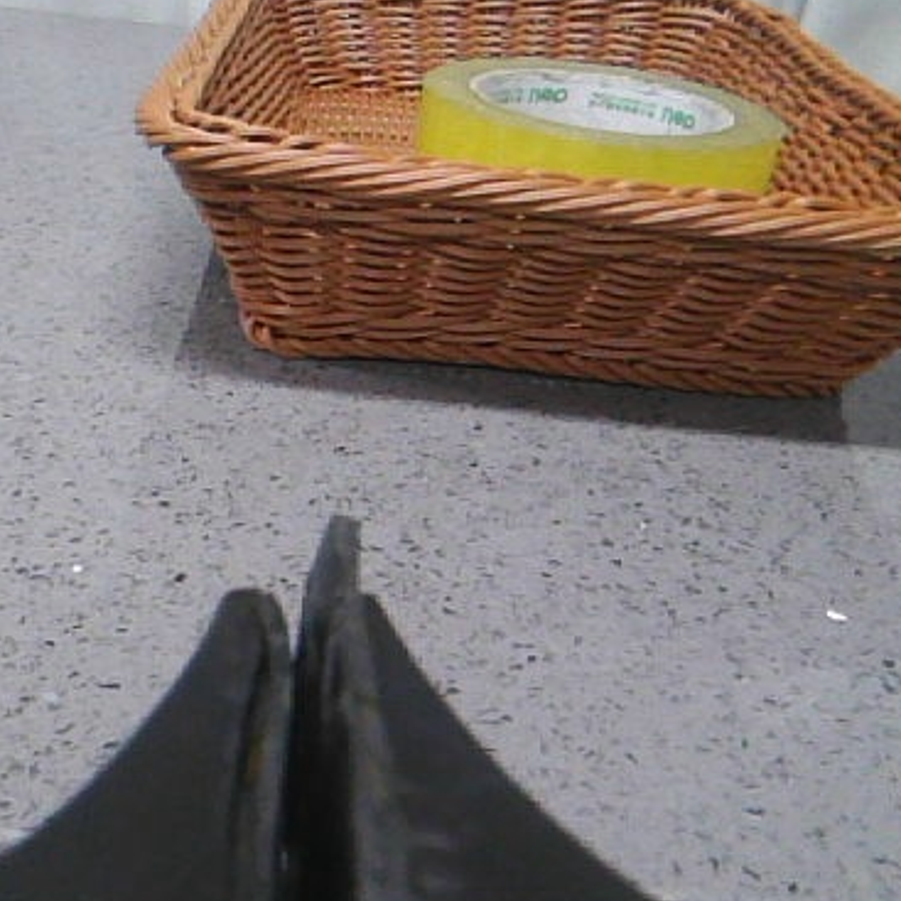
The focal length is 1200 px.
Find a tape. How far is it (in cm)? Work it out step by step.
Pixel: (509, 114)
Opposite edges: (421, 101), (779, 141)
Apparent size = sqrt((779 - 421)^2 + (141 - 101)^2) = 360 px
Actual size: about 10.4 cm
Depth = focal length * actual size / apparent size = 1200 * 10.4 / 360 = 34.7 cm
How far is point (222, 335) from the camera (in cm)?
34.8
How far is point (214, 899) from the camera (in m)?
0.06
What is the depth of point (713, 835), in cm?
19.7
